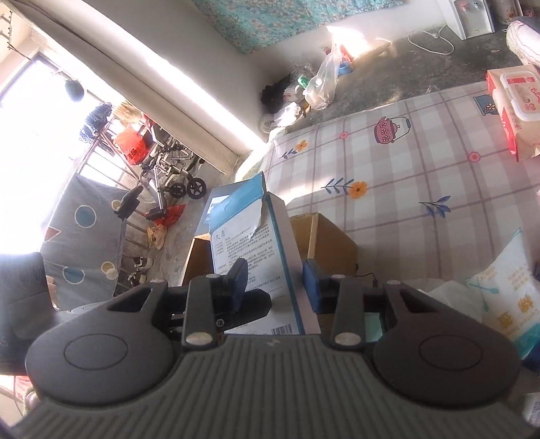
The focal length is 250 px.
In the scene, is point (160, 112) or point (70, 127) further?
point (70, 127)

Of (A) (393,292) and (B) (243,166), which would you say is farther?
(B) (243,166)

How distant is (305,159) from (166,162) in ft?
4.842

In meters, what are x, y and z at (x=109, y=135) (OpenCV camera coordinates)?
(-1.619, -0.681, 2.063)

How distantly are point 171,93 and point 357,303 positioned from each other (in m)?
1.676

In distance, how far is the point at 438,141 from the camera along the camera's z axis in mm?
365

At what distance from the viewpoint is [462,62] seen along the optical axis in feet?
2.874

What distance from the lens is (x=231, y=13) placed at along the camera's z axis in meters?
1.332

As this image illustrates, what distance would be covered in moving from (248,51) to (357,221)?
1696 mm

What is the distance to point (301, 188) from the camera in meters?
0.549

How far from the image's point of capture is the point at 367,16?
1.199m

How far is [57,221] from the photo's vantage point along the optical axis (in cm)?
167.7

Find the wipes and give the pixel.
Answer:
(516,105)

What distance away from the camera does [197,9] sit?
1.352m

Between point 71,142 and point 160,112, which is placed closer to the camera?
point 160,112

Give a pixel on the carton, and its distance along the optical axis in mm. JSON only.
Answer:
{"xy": [324, 236], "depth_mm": 314}

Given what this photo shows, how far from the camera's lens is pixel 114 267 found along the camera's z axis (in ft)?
6.643

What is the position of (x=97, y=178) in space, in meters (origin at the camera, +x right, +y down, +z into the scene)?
(-1.753, -0.255, 2.084)

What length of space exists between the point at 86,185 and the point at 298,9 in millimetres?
2318
